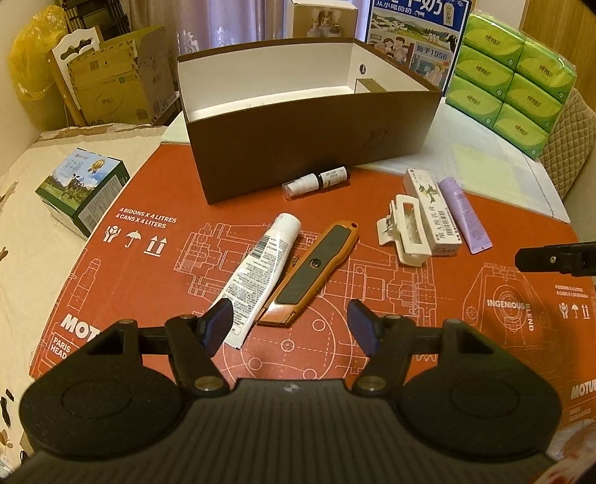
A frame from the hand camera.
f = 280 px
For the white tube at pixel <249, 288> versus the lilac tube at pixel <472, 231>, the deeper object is the lilac tube.
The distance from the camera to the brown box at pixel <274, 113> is 25.8 cm.
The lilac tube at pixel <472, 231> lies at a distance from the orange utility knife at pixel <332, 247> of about 19.8 cm.
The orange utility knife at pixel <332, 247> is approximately 3.3 cm in width.
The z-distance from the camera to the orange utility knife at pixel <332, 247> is 27.4 cm.
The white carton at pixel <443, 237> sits 27.7 cm from the camera.
